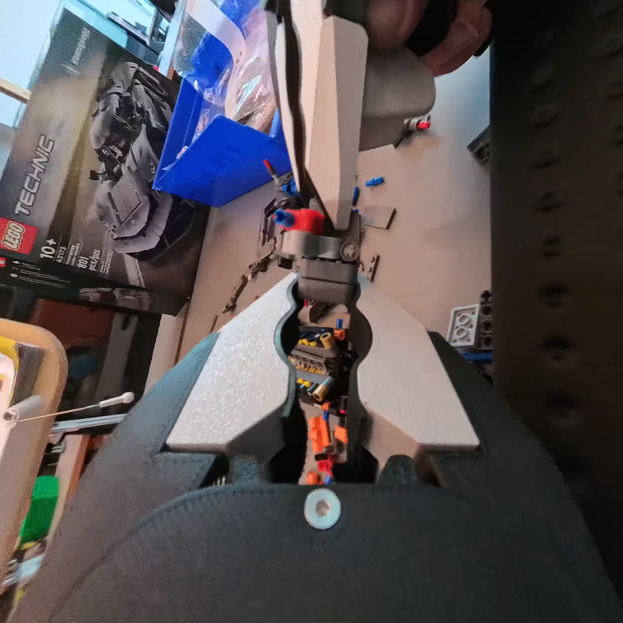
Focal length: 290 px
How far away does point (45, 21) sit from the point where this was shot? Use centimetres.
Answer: 484.5 cm, roughly.
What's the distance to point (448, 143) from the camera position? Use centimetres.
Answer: Somewhere near 19.2 cm.
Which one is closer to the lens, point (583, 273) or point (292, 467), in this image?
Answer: That's point (583, 273).
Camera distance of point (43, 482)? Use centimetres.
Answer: That's 169.7 cm.
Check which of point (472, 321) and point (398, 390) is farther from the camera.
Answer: Point (472, 321) lies farther out.
